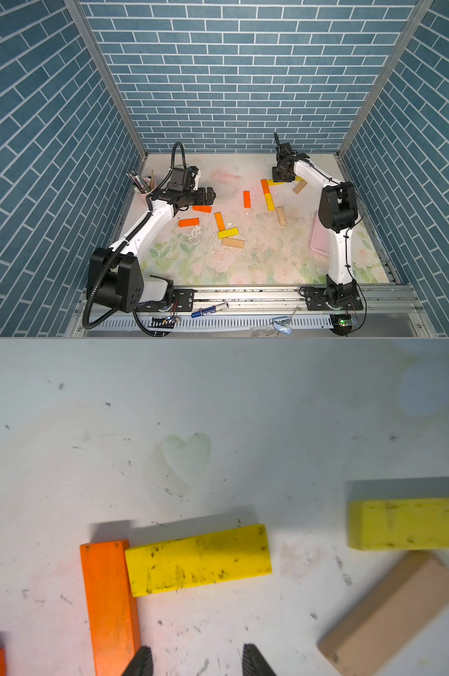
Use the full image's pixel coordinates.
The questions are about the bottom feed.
[request] Work out how far the gripper fingertips are from the tan bar at (390, 617).
[reply] 13.1 cm.
[request] Before grasping the yellow bar at (198, 561), what lateral and vertical alignment move is needed?
[reply] 0.3 cm to the right, 0.8 cm up.
[request] What is the projected distance from the fingertips to the yellow bar at (198, 561) along the approach direction?
[reply] 5.3 cm.
